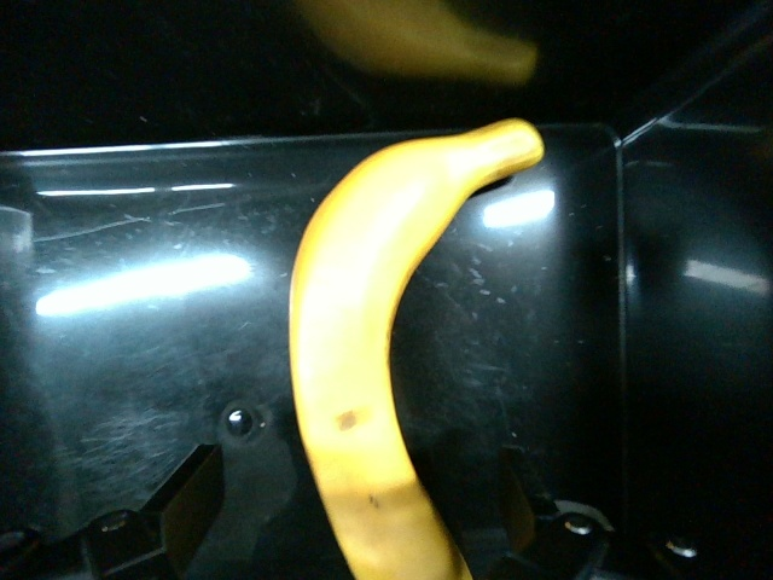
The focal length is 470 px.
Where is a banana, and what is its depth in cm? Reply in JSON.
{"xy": [384, 36], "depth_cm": 12.1}
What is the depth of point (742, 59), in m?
0.129
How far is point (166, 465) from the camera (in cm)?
18.4
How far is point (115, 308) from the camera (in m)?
0.182
